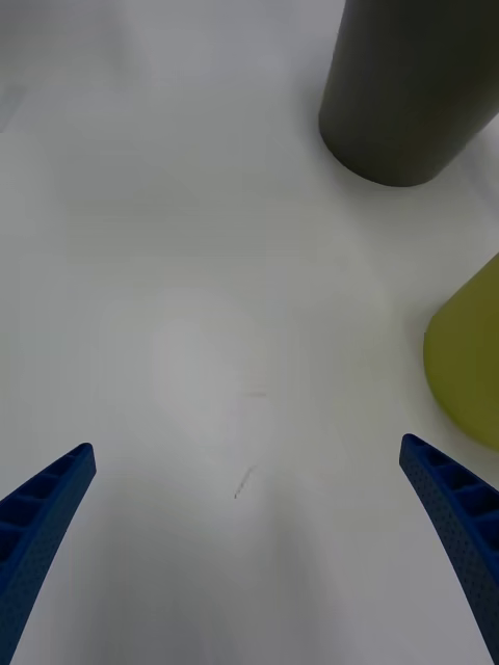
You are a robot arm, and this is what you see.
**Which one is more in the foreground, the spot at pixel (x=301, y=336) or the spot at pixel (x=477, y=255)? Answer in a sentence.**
Between the spot at pixel (x=477, y=255) and the spot at pixel (x=301, y=336), the nearer to the camera turns out to be the spot at pixel (x=301, y=336).

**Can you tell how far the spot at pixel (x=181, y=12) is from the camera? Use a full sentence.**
The distance from the camera to the spot at pixel (x=181, y=12) comes out to 47.6 cm.

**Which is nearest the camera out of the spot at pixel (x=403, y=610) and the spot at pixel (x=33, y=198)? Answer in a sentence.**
The spot at pixel (x=403, y=610) and the spot at pixel (x=33, y=198) differ in depth, and the closer of them is the spot at pixel (x=403, y=610).

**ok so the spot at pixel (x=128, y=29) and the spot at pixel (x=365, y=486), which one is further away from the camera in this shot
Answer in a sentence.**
Checking the spot at pixel (x=128, y=29) against the spot at pixel (x=365, y=486), the farther from the camera turns out to be the spot at pixel (x=128, y=29).

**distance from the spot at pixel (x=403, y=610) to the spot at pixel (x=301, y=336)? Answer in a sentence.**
A straight line from the spot at pixel (x=403, y=610) to the spot at pixel (x=301, y=336) would be 22.1 cm long.

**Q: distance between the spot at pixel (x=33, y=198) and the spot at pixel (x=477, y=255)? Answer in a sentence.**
The estimated distance from the spot at pixel (x=477, y=255) to the spot at pixel (x=33, y=198) is 43.1 cm.

